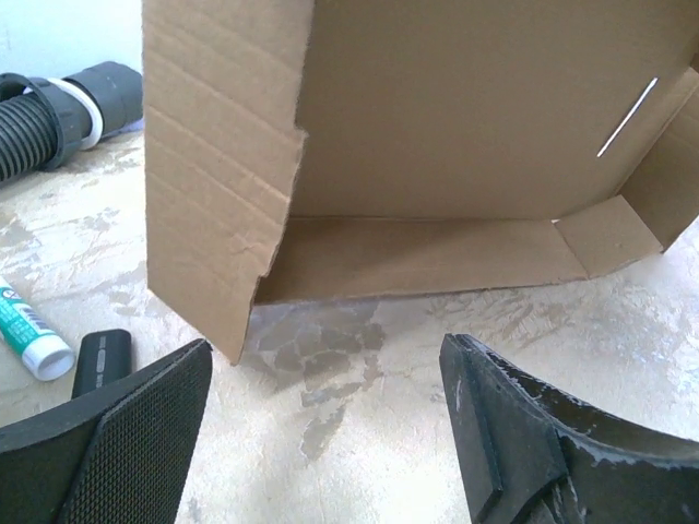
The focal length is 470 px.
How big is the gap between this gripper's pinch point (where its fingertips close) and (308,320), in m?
0.140

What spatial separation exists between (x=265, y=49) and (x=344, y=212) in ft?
0.538

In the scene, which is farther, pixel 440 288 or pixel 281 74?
pixel 440 288

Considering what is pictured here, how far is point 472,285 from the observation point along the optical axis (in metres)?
0.301

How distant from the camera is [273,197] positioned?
5.81 inches

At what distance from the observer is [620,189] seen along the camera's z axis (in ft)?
1.247

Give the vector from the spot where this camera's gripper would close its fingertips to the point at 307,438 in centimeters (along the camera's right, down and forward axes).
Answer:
(-1.6, 6.2, 8.4)

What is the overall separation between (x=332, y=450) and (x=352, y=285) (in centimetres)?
8.6

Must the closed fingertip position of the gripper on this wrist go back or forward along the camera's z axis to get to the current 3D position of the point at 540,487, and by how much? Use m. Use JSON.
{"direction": "back", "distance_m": 0.071}

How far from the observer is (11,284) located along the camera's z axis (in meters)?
0.281

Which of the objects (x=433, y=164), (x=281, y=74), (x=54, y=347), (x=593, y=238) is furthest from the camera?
(x=593, y=238)

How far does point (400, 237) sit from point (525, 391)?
20.4 cm

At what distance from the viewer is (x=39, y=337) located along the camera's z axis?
23.5 cm

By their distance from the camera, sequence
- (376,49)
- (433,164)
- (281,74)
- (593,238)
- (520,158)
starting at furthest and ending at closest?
(593,238) → (520,158) → (433,164) → (376,49) → (281,74)

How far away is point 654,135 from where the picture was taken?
1.114ft

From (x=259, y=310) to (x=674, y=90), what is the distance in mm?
306

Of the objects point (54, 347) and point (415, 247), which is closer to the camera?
point (54, 347)

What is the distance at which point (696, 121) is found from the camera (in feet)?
1.046

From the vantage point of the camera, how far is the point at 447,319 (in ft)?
0.983

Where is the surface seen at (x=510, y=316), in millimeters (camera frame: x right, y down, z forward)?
(106, 36, 308)

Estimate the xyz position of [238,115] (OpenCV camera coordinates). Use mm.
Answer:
(-33, -43, 139)

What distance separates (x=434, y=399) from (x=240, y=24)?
20.4 cm

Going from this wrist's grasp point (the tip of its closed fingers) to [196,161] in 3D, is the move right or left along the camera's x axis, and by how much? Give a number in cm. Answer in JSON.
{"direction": "left", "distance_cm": 4.6}

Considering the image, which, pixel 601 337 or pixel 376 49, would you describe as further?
pixel 601 337

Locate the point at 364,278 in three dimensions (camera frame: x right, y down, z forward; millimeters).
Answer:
(8, 10, 269)

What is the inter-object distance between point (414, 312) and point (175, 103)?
0.198 metres

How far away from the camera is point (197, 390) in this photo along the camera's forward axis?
13.0 cm
